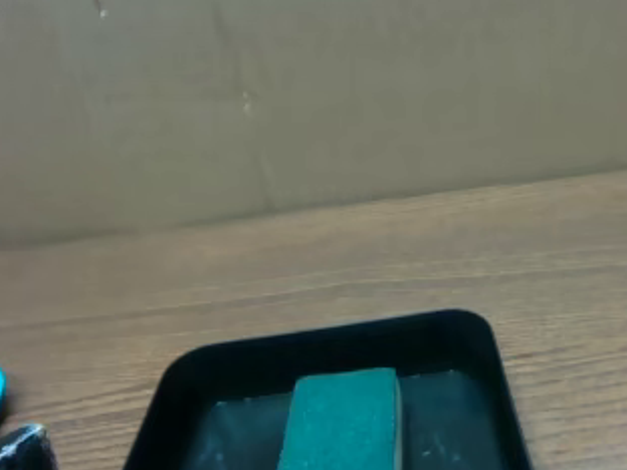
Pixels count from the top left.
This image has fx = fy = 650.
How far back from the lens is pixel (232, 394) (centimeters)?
40.3
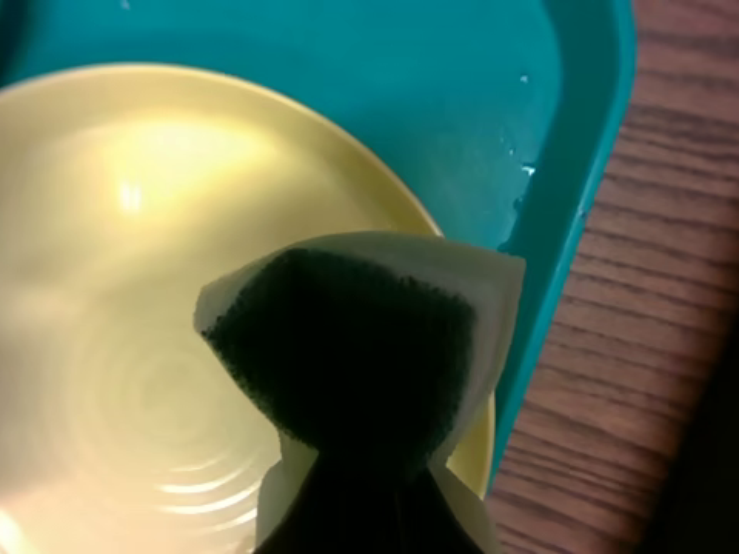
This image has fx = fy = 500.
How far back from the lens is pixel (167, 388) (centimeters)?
15.3
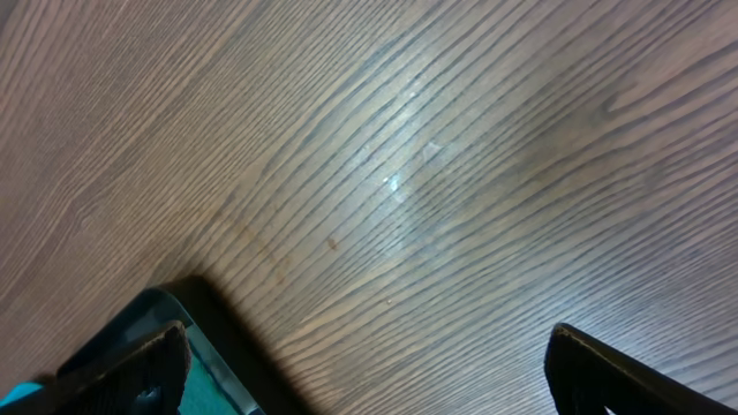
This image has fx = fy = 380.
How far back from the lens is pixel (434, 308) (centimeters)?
27.9
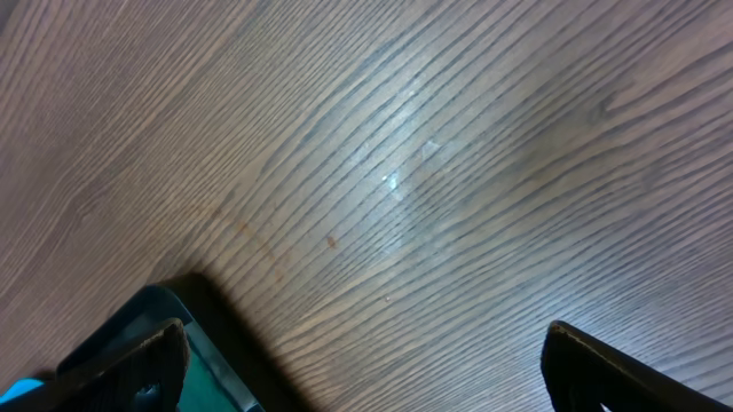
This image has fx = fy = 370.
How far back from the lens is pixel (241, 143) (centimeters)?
29.3
